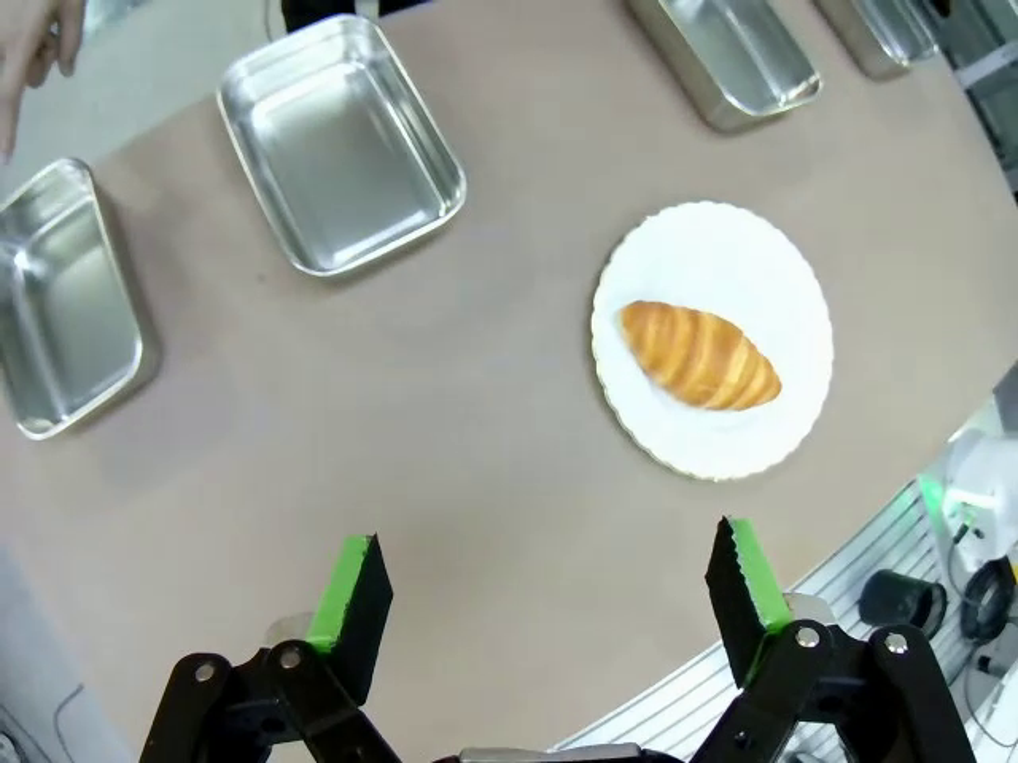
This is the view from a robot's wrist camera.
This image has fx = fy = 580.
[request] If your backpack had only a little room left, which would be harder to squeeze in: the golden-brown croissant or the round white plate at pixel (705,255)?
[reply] The round white plate.
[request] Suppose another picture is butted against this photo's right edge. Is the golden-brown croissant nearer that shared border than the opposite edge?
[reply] Yes.
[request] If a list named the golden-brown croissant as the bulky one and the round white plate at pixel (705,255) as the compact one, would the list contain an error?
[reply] Yes.
